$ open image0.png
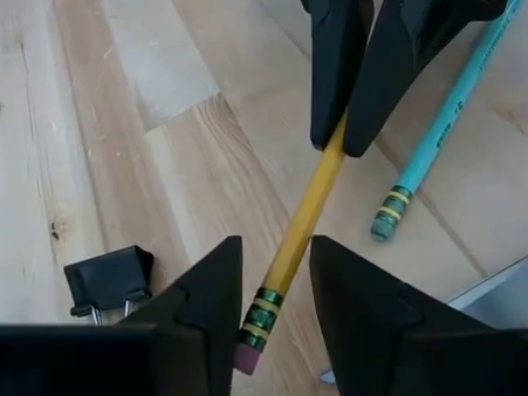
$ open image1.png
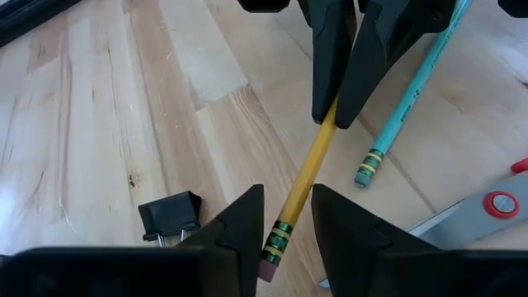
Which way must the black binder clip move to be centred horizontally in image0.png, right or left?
Right

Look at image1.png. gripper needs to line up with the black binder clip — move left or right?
Left

